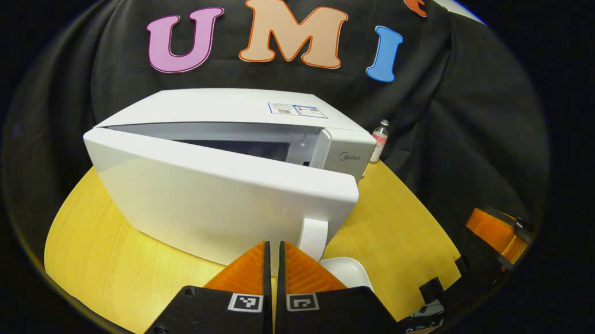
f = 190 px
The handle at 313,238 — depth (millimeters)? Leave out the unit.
133
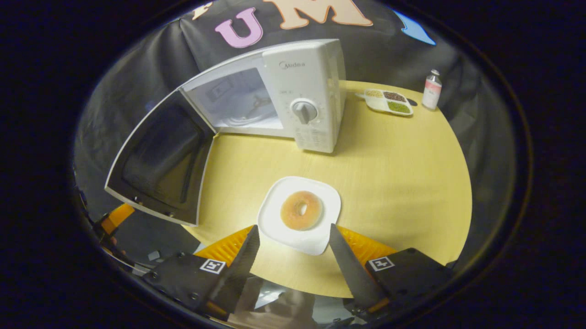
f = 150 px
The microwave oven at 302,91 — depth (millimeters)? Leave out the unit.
183
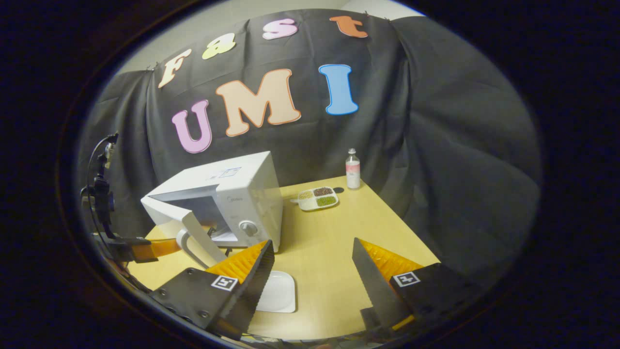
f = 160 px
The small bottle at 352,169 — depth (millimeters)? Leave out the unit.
602
